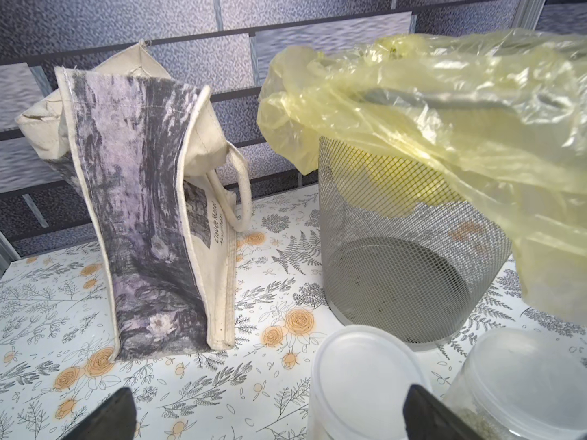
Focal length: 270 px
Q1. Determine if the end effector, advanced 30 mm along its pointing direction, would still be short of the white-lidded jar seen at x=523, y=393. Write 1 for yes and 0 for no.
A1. 1

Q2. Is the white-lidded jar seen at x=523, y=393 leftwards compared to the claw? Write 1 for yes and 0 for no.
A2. 0

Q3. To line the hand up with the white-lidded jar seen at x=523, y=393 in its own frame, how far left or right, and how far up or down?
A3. 160 mm to the right, 67 mm down

